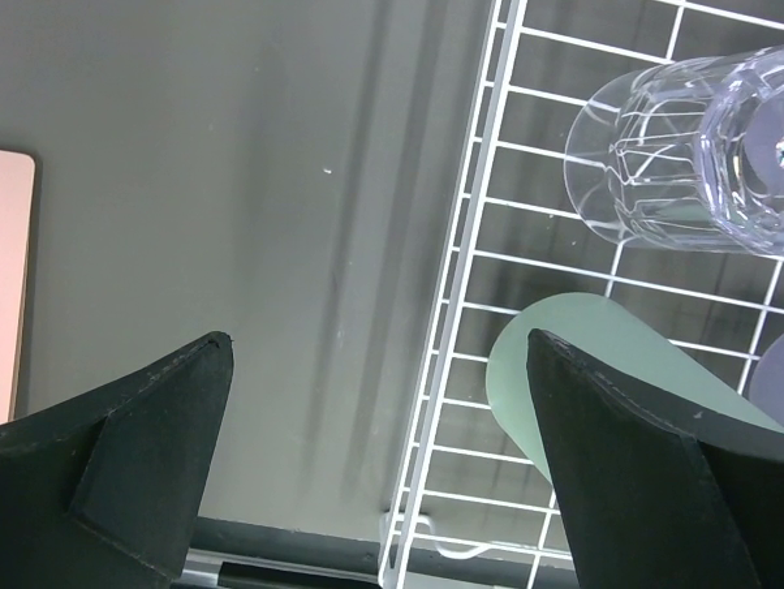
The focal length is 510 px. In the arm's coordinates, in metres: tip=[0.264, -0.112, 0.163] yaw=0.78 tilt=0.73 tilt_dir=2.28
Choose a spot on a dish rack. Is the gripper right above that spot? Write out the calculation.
Dish rack: at (617, 275)
Spot straight below the gripper: (363, 274)
Gap right in the image ~ 0.151 m
Gap up in the image ~ -0.002 m
Image right, in the arm's axes = (cos(yaw), sin(yaw)) = (cos(0.78), sin(0.78)) = (0.711, 0.703)
Image up, in the arm's axes = (-sin(yaw), cos(yaw)) = (-0.703, 0.711)
Move = gap right * image right + gap up * image up = 0.151 * (0.711, 0.703) + (-0.002) * (-0.703, 0.711) = (0.109, 0.105) m
New position = tip + move = (0.264, -0.112) + (0.109, 0.105) = (0.373, -0.007) m
Length of the move = sqrt(0.109**2 + 0.105**2) = 0.151 m
Lined up (within 0.02 m)? 0.151 >= 0.02, so no
